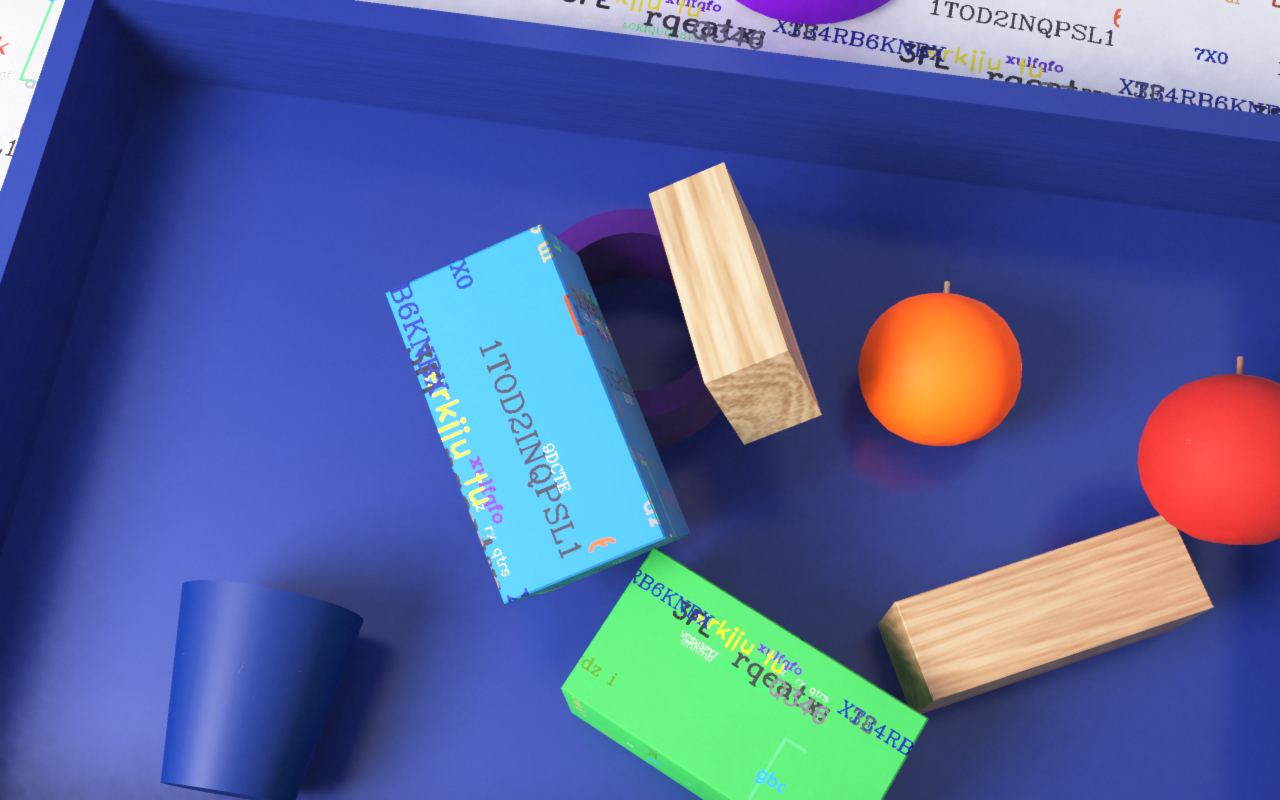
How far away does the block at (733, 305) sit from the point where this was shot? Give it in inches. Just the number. 22.0
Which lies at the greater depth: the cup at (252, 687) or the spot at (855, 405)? spot at (855, 405)
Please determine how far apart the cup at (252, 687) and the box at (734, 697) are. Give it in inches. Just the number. 7.4
